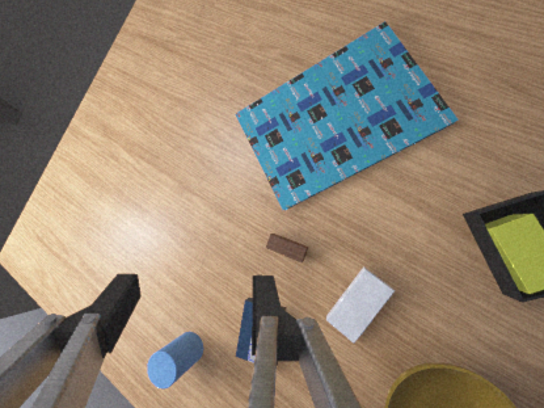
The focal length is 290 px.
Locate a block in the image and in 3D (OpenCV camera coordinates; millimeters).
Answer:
(287, 247), at (19, 56, 391)

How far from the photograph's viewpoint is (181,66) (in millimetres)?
477

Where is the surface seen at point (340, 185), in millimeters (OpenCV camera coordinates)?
(92, -27, 404)

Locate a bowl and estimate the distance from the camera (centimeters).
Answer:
(448,404), 35.8 centimeters

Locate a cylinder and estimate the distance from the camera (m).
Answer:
(174,360), 0.365 m

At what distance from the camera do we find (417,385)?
36.5 cm

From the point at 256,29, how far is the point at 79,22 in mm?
2023

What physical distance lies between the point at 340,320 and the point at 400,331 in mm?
74

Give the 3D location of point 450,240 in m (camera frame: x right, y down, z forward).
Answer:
(0.215, 0.042, 0.370)

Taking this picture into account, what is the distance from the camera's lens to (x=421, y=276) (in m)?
0.375

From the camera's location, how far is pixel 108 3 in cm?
169.0

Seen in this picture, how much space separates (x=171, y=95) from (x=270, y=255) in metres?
0.321

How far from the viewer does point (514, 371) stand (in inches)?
13.76

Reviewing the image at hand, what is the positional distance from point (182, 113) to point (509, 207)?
469mm

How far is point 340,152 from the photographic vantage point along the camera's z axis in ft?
1.289

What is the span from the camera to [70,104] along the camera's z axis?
5.577ft

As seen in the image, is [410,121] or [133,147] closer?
[410,121]

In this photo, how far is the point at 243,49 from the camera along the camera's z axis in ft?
1.483

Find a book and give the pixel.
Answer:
[342, 117]
